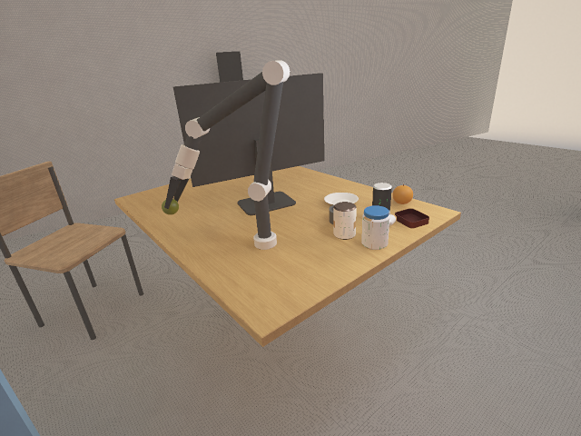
[INFO] depth of the can located at (344, 220): 43.7 inches
[INFO] farther item, the tray located at (412, 218) vs the jar located at (375, 227): the tray
[INFO] lens-to-point (174, 201) distance: 46.0 inches
[INFO] extra depth of point (274, 161) over point (381, 217): 15.1 inches
[INFO] depth at point (356, 201): 54.3 inches
[INFO] farther one between point (221, 155) and point (351, 226): point (221, 155)
